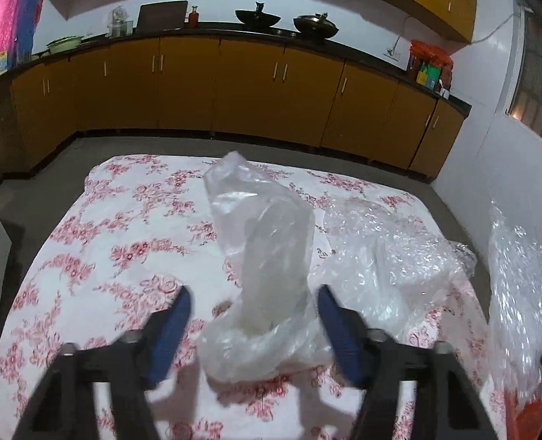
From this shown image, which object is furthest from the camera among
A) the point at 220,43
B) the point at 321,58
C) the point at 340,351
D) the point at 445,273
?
the point at 321,58

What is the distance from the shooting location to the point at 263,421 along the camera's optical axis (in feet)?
0.367

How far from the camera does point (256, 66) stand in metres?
1.186

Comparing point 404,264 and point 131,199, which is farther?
point 131,199

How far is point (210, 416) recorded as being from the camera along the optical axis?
0.355 feet

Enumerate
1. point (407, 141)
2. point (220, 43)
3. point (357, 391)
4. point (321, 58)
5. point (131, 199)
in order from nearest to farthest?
1. point (357, 391)
2. point (131, 199)
3. point (220, 43)
4. point (321, 58)
5. point (407, 141)

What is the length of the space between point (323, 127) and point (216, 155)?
2.389ft

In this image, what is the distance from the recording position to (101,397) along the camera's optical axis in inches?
3.65

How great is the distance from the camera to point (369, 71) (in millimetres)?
1193

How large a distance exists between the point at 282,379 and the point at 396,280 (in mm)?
122

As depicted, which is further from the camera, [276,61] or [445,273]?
[276,61]

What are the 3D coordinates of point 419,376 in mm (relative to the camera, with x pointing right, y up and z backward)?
(55, -55, -59)

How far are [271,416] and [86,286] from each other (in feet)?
0.597

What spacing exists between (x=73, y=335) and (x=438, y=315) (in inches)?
13.82

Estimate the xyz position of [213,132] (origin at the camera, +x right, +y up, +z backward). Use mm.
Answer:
(-380, 591, -1482)

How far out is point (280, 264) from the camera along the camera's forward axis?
0.327ft

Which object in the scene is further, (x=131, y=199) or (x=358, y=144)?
(x=358, y=144)

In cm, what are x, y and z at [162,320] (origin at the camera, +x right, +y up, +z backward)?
(-4.2, -3.9, -7.9)

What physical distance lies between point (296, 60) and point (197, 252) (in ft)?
4.569

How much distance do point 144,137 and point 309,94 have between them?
1148mm

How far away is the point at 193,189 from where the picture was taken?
0.275 metres

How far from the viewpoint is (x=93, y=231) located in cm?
19.6

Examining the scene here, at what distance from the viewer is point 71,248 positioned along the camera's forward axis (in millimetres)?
174
